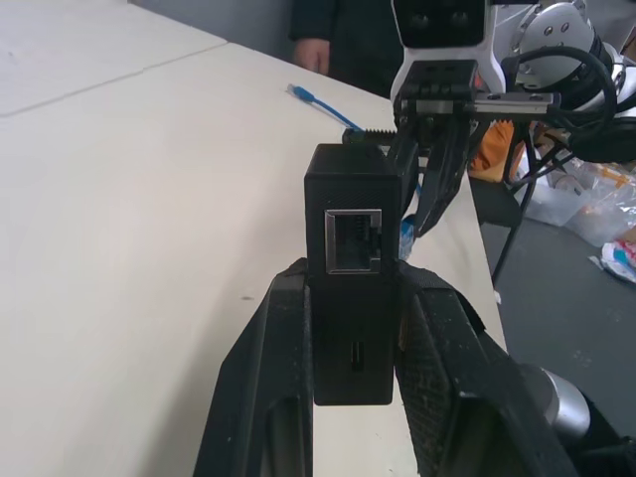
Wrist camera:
The width across the port at (352, 231) works out to 1.2 cm.
The image puts the port at (352, 231) at a depth of 8.6 cm.
